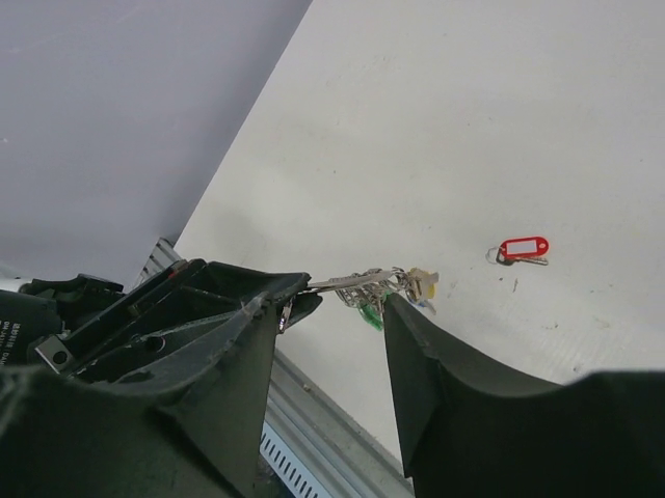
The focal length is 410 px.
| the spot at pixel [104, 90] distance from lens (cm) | 67.9 |
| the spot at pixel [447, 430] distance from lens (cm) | 7.0 |
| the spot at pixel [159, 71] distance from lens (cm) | 72.3 |
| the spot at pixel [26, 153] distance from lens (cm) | 64.3 |
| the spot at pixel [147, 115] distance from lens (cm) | 74.1 |
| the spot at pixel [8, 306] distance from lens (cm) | 23.7 |
